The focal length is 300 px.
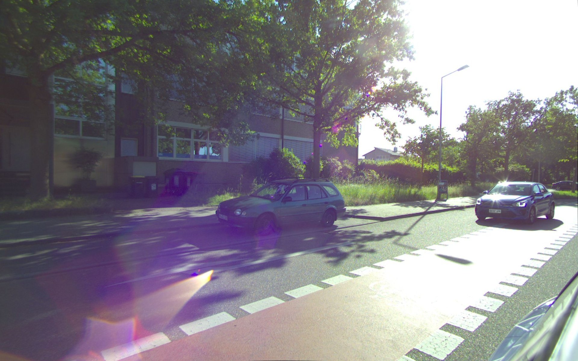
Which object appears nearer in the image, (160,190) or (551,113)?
(160,190)

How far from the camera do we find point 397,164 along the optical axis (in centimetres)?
2833

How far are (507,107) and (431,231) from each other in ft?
132

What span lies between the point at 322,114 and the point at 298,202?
8313 mm

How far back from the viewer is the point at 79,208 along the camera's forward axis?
29.1ft

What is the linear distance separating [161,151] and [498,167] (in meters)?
71.3

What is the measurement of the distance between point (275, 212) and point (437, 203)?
1198cm

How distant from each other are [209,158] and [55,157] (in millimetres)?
8709

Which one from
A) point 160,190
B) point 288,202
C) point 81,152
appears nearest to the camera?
point 288,202

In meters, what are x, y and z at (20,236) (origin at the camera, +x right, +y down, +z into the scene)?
(-5.63, 1.22, 6.35)

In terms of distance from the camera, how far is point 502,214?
34.8 feet

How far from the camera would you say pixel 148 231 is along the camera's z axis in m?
7.60

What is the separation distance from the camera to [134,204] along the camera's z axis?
11607mm

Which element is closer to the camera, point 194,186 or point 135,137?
point 194,186

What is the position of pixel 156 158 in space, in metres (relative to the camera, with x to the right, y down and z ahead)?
(-6.64, -0.93, 15.43)

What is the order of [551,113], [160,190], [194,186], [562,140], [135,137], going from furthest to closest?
[551,113], [562,140], [135,137], [160,190], [194,186]

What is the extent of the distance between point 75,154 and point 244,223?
11.4m

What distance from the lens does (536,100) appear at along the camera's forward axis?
3756 cm

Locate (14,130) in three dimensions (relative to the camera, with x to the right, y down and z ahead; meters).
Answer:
(-13.55, -2.26, 14.96)

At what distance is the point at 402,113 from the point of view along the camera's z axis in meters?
16.4

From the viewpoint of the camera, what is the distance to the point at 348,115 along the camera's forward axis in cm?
1737

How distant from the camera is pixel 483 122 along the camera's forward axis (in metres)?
31.5

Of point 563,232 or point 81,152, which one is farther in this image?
point 81,152
